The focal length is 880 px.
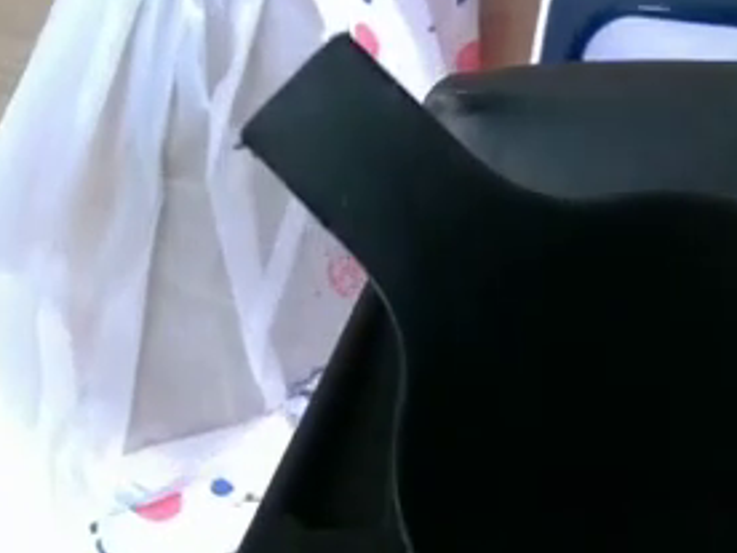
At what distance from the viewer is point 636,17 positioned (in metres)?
0.201

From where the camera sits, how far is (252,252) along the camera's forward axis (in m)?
0.325

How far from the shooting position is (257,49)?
0.335 m

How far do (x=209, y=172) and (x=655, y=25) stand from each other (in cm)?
18.6

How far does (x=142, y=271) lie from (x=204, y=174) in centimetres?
4.6

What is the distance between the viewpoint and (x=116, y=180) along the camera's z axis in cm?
36.2

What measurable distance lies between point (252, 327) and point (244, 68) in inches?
3.80

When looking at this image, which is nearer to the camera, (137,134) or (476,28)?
(476,28)

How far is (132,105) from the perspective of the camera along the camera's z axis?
0.363 metres

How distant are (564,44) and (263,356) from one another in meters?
0.168

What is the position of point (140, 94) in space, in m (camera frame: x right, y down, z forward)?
(-0.087, -0.071, 0.361)

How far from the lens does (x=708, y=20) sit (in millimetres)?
193

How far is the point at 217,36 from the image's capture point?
34.3 cm

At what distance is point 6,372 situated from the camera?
0.334 m

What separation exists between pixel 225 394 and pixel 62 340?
0.064m

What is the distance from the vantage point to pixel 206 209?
1.113 feet

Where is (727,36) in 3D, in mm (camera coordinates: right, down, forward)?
(82, -55, 191)

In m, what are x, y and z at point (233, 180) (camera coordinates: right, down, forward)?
(-0.048, -0.036, 0.334)

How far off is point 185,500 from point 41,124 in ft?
0.649
